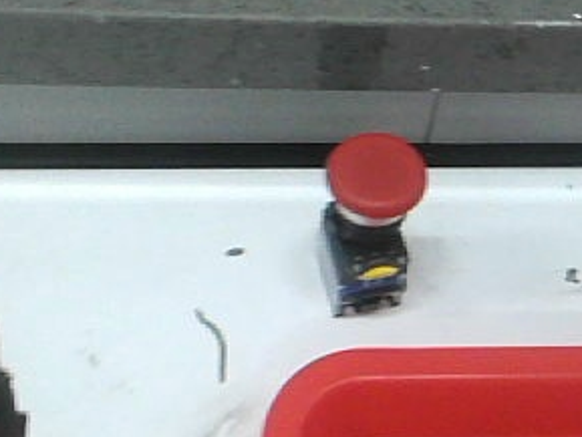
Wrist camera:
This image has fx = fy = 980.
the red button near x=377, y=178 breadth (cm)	3.6
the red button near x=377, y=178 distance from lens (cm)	36.4
